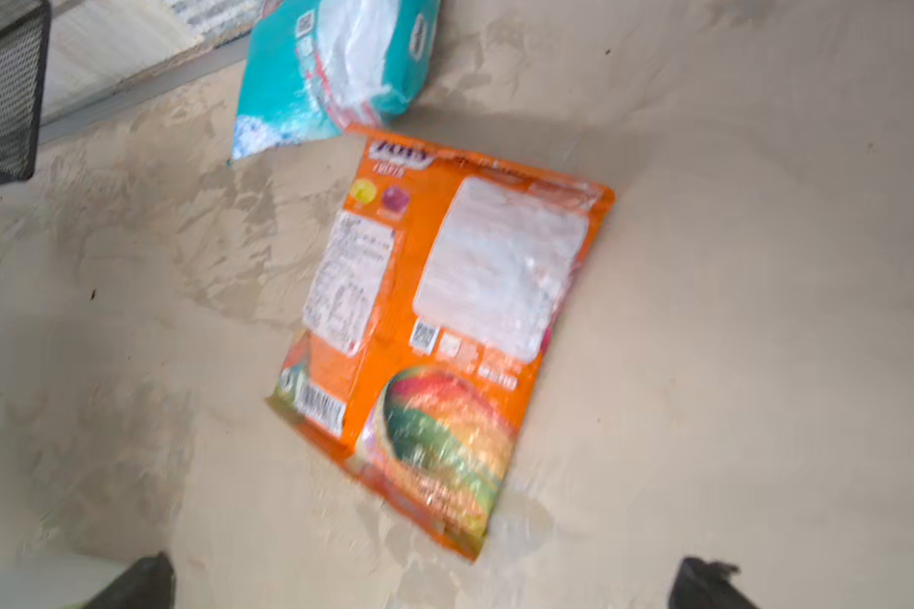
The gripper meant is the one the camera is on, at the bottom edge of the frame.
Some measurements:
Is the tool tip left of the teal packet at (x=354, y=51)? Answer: no
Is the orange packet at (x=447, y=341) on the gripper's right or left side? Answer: right
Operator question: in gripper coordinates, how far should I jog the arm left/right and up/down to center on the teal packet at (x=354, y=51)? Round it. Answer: left 1 in, up 3 in
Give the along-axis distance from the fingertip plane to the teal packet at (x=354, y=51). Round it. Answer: around 9 in
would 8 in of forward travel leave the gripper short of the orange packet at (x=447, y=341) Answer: no
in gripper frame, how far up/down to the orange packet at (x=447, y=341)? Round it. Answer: down 1 in
